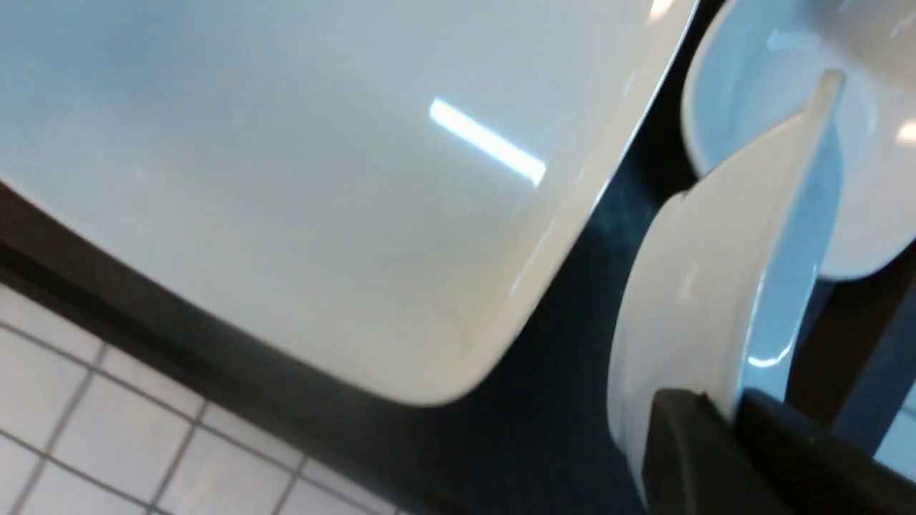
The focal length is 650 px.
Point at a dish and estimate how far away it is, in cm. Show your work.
Position in the image: (335, 159)
Edges: (31, 202), (595, 202)
Size in pixels = 595 − 31 = 564 px
Physical size ≈ 22.2 cm
Depth = focal length × physical size ÷ size in pixels = 650 × 22.2 ÷ 564 = 25.6 cm
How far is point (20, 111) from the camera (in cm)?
24.8
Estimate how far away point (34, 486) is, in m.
0.270
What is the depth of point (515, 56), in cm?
27.9
